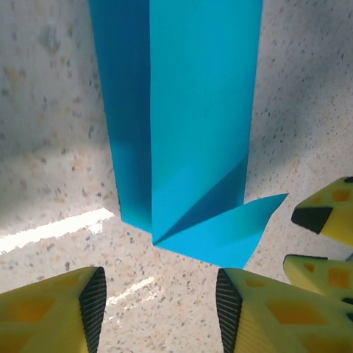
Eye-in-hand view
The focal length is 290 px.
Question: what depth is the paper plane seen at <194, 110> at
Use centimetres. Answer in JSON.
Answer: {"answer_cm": 13.4}

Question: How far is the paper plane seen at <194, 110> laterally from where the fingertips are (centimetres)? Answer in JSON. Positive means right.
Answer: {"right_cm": 1.5}

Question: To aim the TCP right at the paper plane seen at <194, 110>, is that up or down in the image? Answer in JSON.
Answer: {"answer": "up"}

